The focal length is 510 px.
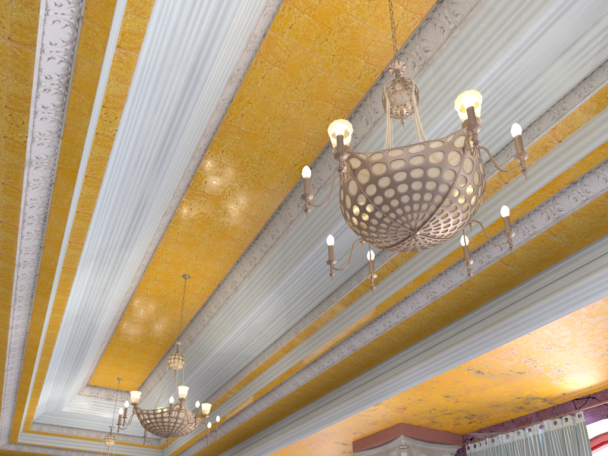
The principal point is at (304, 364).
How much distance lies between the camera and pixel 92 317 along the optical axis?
634 cm

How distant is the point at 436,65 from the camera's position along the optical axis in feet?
11.6

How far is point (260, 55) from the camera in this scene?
12.2 feet

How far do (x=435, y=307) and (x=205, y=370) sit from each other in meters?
4.18

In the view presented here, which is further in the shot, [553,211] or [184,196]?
[184,196]

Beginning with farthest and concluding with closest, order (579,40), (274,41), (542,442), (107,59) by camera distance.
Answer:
(542,442) > (274,41) > (579,40) > (107,59)

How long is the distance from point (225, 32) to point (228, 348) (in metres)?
4.49

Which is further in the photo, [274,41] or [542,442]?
[542,442]

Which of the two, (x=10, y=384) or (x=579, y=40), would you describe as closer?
(x=579, y=40)

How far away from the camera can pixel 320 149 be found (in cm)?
453

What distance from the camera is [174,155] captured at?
3.99 meters

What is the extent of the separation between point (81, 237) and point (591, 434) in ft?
18.3

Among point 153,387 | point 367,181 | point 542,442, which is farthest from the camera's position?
point 153,387

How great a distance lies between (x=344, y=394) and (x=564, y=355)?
276 centimetres

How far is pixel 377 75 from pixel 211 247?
2.68 metres

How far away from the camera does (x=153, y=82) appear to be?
3340mm

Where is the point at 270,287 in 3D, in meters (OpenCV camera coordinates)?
(-0.38, -0.88, 5.77)

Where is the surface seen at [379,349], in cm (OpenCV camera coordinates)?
(84, -17, 567)

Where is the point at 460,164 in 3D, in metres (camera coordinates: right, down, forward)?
(0.67, -0.86, 2.18)

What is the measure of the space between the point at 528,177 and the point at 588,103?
0.56 metres

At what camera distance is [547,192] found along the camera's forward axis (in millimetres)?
3557

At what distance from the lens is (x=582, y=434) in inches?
207

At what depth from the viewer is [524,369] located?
188 inches
